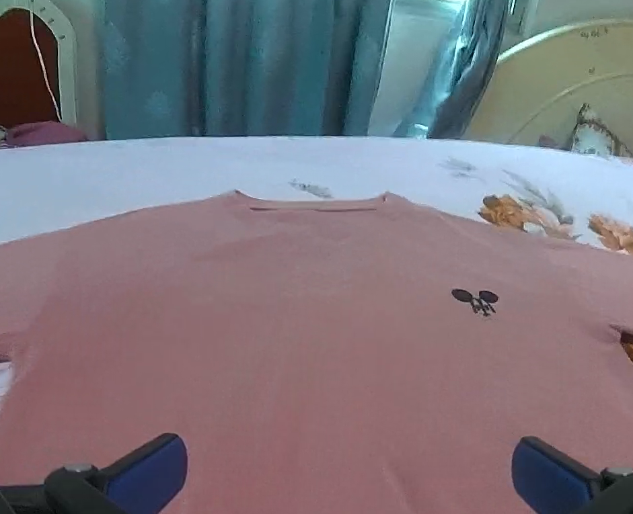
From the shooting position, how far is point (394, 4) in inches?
56.38

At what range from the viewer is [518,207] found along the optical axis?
0.624m

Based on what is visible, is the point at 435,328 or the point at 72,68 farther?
the point at 72,68

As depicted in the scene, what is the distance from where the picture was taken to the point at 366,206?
0.563m

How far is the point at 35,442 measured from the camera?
25.6cm

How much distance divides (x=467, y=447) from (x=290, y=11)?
136.1cm

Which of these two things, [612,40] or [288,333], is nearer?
[288,333]

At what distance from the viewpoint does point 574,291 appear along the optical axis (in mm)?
464

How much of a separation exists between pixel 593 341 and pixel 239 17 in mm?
1318

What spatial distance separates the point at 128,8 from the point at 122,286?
1.215m

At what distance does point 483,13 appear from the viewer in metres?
1.370

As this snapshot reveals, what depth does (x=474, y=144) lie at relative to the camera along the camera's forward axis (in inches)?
30.85

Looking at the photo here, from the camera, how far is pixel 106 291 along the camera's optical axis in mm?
390

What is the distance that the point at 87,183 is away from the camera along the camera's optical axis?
1.905 feet

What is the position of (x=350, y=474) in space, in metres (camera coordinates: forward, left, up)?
(0.267, -0.018, -0.123)

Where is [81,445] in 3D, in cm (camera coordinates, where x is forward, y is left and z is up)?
(26.0, 14.2, -10.7)

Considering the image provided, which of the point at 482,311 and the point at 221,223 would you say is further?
the point at 221,223

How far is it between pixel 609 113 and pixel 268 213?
5.376ft

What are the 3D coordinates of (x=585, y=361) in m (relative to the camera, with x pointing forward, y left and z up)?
(0.375, -0.226, -0.083)

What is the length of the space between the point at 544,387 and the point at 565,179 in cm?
50.2

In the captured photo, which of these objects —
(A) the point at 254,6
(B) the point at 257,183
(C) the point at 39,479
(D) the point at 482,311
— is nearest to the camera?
(C) the point at 39,479

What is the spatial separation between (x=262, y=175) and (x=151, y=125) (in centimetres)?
98.9

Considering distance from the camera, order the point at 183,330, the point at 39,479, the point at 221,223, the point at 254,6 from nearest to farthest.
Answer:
the point at 39,479 < the point at 183,330 < the point at 221,223 < the point at 254,6
